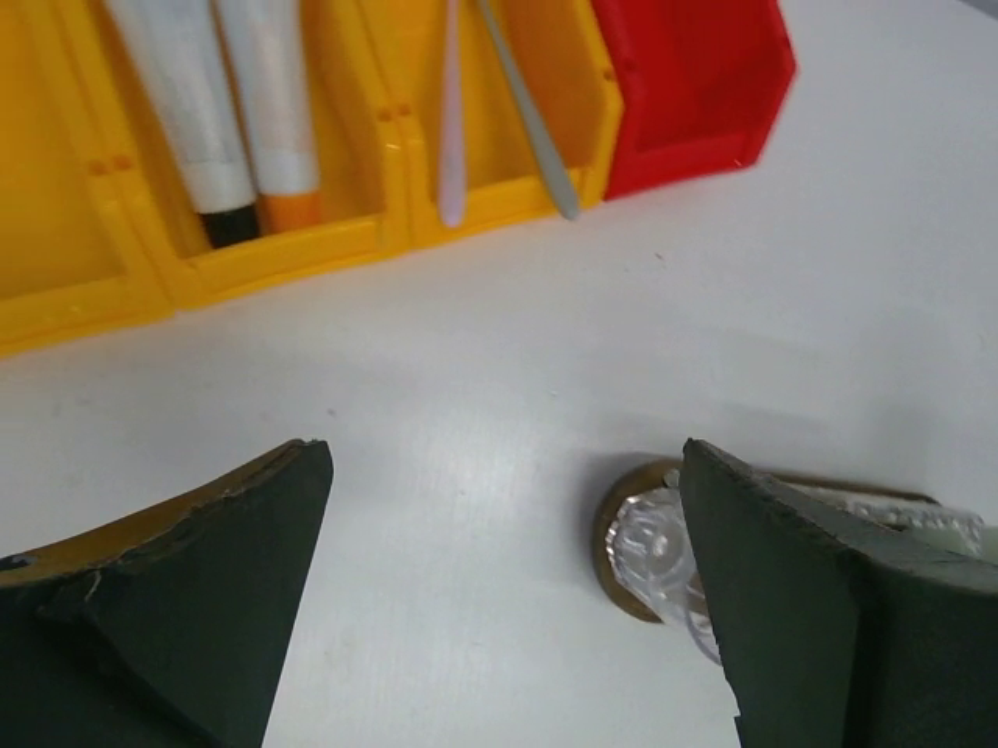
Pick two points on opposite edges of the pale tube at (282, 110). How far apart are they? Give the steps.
Real size ~ 3.1 cm
Edges: (244, 116), (309, 107)
Apparent size = sqrt((309 - 244)**2 + (116 - 107)**2) = 66 px
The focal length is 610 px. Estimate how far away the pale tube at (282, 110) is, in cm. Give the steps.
Depth = focal length * real size / apparent size = 610 * 3.1 / 66 = 28.7 cm
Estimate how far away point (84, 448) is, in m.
0.304
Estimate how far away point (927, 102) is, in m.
0.502
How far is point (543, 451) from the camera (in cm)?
38.1
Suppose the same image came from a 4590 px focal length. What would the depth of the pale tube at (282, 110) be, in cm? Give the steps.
Depth = focal length * real size / apparent size = 4590 * 3.1 / 66 = 215.6 cm
